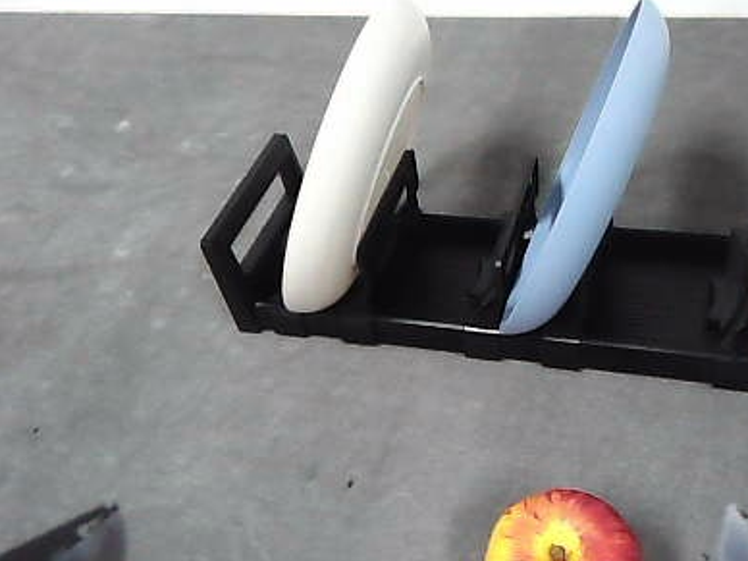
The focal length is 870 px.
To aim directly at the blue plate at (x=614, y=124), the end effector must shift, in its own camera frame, up.
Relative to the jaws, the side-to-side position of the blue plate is eight centimetres to the right.
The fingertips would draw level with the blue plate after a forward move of twenty-nine centimetres.
